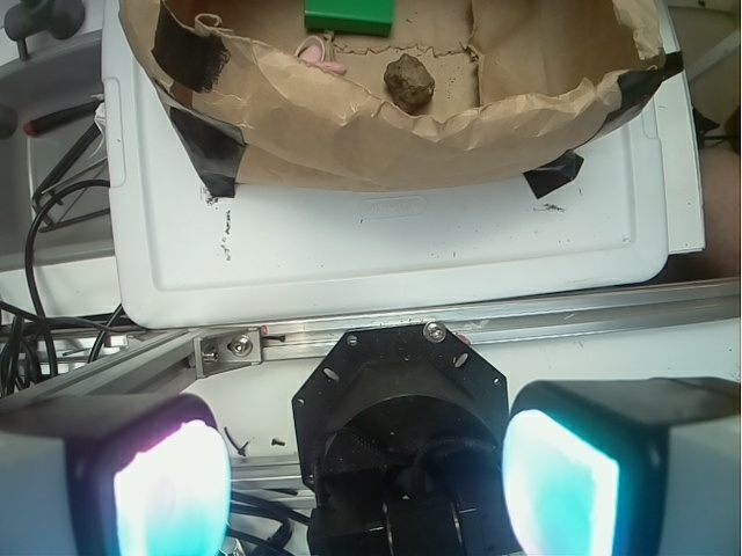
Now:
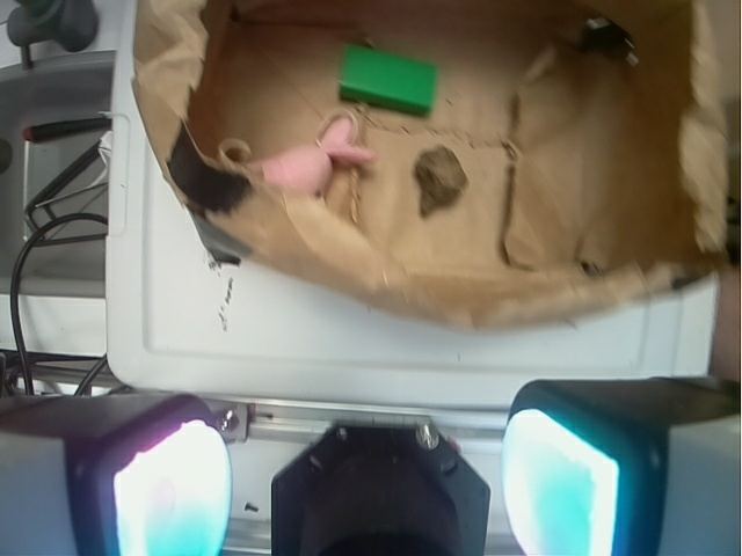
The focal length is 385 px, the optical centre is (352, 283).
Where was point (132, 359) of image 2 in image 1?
[145, 299]
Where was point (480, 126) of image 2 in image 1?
[439, 34]
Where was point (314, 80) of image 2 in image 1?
[284, 17]
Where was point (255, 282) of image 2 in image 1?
[251, 208]
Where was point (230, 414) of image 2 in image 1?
[243, 339]
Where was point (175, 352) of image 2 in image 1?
[185, 288]
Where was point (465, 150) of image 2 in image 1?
[429, 60]
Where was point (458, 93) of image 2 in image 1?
[415, 8]
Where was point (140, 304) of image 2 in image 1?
[148, 247]
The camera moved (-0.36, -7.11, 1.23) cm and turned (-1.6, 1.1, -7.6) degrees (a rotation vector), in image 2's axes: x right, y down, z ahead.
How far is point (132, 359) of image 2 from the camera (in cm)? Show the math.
Match in image 1: (145, 299)
Lens distortion: small
Without the rotation = (145, 299) rotated by (1.6, -1.1, 7.6) degrees = (136, 260)
Parallax in y = 260 − 359 = -99 px
Pixels from centre = 260 − 283 = -23 px
Depth = (focal length × move down − pixels from centre × move ahead) ÷ parallax = (385 × (-7.11) − (-23) × 1.23) ÷ (-99) = (-2737.35 − (-28.29)) ÷ (-99) = -2709.06 ÷ (-99) = 27.4 cm
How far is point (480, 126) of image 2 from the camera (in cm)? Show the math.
Match in image 1: (439, 34)
Lens distortion: too large to triangulate
Depth ≈ 24.2 cm
